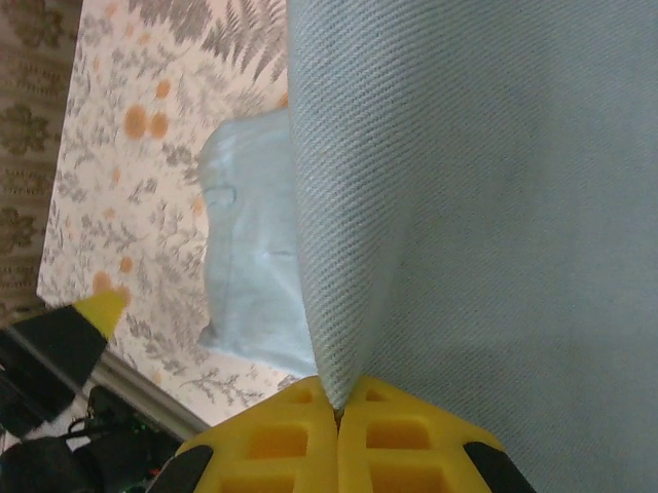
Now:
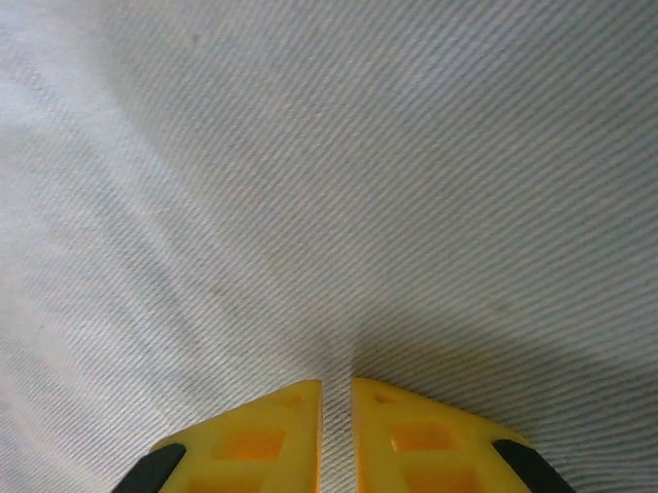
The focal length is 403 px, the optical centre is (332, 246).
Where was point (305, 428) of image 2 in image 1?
on the gripper
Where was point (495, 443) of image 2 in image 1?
on the gripper
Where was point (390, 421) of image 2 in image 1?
on the gripper
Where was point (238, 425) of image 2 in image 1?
on the gripper
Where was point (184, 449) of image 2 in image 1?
on the gripper
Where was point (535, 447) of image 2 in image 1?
on the gripper
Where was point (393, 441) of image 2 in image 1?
on the gripper
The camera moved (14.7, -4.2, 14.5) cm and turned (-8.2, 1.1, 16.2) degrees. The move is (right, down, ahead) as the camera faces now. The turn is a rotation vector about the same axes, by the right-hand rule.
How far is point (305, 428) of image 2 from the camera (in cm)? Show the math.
Same point in image 1: it moves with the camera, so can't triangulate
Depth ≈ 6.8 cm
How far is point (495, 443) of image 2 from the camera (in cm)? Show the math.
Same point in image 1: it moves with the camera, so can't triangulate
Depth ≈ 6.2 cm
